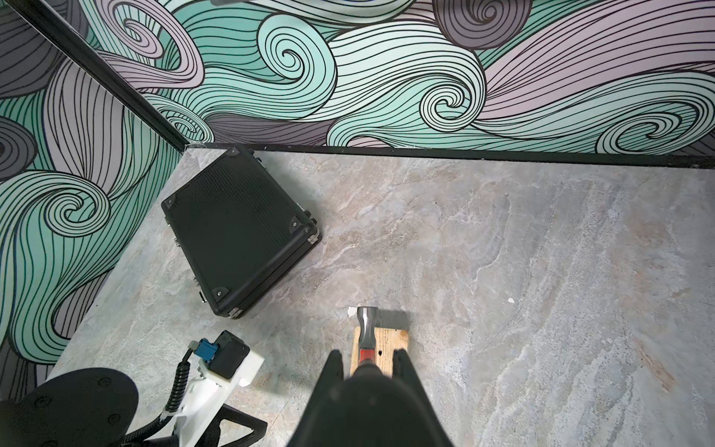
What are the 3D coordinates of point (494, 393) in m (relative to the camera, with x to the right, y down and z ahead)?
(0.176, 0.218, 0.340)

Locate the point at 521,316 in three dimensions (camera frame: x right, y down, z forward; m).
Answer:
(0.235, 0.133, 0.375)

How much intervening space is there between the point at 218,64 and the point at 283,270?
1.335 feet

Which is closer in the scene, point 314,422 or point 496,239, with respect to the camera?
point 314,422

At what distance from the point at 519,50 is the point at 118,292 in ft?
2.796

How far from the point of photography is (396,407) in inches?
2.65

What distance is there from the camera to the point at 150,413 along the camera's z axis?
409 mm

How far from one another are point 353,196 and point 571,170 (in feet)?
1.348

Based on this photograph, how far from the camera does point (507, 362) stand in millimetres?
353

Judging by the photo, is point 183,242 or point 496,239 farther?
point 183,242

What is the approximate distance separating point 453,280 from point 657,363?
0.264 m

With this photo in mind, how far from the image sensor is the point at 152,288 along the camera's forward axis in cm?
51.4

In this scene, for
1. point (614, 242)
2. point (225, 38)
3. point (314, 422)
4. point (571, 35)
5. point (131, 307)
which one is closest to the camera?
point (314, 422)

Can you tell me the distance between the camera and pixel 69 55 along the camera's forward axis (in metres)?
0.509

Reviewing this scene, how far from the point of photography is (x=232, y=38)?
0.452 m

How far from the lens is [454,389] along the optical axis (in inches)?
13.74

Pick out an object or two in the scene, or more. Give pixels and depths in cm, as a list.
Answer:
- wooden block (391, 340): 35.5 cm
- black case (236, 239): 45.4 cm

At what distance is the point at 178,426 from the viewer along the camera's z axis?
0.220m
